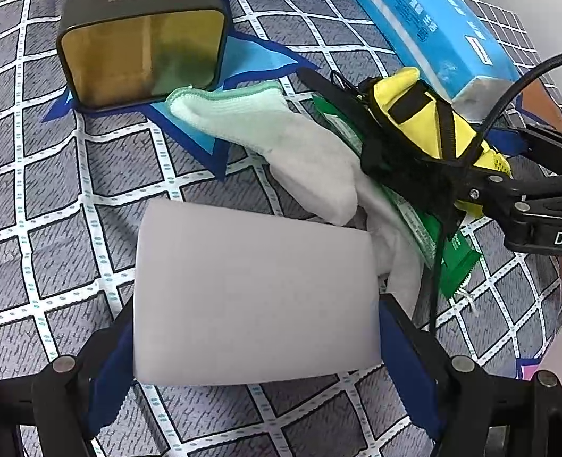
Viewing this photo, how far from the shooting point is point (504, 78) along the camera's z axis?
179mm

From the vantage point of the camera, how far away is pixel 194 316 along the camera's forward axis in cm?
8.4

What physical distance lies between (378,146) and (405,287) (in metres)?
0.070

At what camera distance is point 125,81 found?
139mm

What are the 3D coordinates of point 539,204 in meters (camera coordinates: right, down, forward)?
(0.107, -0.008, 0.103)

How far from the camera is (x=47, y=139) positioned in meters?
0.136

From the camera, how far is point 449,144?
16.9 cm

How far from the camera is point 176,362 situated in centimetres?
7.9

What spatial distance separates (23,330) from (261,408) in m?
0.110

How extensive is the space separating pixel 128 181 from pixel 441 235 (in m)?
0.151

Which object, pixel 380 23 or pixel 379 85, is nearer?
pixel 379 85

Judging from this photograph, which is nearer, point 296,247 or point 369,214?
point 296,247

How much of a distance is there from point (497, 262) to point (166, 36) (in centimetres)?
24.2

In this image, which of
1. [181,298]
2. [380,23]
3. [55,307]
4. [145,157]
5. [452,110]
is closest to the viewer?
[181,298]

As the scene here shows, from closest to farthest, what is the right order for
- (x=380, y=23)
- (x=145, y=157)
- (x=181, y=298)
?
(x=181, y=298) → (x=145, y=157) → (x=380, y=23)

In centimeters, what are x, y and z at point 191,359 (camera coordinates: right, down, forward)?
(-2.4, 3.6, 8.1)

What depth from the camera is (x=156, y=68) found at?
139mm

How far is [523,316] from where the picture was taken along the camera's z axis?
7.11 inches

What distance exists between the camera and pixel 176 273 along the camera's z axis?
0.281ft

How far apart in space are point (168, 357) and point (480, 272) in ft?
0.636

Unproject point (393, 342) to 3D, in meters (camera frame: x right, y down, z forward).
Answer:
(0.036, 0.037, 0.096)

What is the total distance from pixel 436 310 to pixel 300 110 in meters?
0.138

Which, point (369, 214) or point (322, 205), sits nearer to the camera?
point (322, 205)
